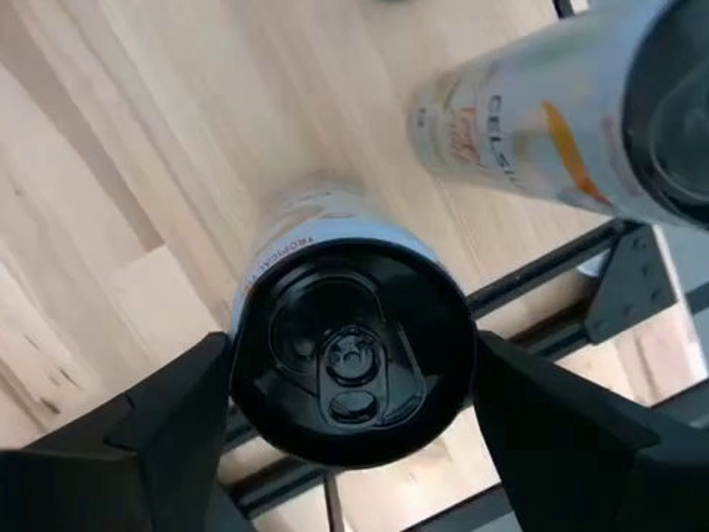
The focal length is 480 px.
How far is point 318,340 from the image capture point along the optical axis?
0.354ft

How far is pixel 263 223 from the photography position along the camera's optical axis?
246 millimetres

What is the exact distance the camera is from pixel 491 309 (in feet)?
0.998

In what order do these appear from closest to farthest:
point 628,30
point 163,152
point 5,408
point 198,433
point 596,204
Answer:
point 198,433
point 628,30
point 596,204
point 163,152
point 5,408

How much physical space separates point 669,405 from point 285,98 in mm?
197

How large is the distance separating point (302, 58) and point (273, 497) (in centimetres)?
27.7

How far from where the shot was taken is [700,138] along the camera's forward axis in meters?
0.104

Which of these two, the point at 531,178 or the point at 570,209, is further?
the point at 570,209

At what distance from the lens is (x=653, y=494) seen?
0.193 ft

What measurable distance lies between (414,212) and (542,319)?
5.29 inches

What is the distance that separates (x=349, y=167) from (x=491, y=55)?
3.55 inches

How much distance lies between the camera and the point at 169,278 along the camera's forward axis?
29.0 cm

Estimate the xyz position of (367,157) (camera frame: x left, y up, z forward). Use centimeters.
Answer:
(-0.6, 5.6, 24.7)

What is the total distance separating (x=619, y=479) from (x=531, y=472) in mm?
21

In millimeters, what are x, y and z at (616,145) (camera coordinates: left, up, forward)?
(-54, 25, 103)

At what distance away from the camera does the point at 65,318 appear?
0.285 metres

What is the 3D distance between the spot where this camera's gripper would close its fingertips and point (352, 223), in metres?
0.030

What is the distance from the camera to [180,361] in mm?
85

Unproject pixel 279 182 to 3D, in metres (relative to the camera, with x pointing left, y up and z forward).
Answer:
(0.039, 0.043, 0.243)

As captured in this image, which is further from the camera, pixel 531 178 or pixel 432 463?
pixel 432 463

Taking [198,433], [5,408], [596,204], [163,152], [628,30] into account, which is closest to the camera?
[198,433]

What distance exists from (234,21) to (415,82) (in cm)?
9.3

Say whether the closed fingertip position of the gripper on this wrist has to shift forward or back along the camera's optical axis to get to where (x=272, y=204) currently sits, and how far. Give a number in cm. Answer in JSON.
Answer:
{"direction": "forward", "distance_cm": 13.5}

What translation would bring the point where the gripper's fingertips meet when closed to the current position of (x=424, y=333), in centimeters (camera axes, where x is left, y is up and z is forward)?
(-1.5, 0.4, 0.1)

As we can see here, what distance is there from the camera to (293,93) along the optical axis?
0.233 metres

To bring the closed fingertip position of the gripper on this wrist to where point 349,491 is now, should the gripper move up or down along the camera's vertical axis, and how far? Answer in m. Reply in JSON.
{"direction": "down", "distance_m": 0.146}
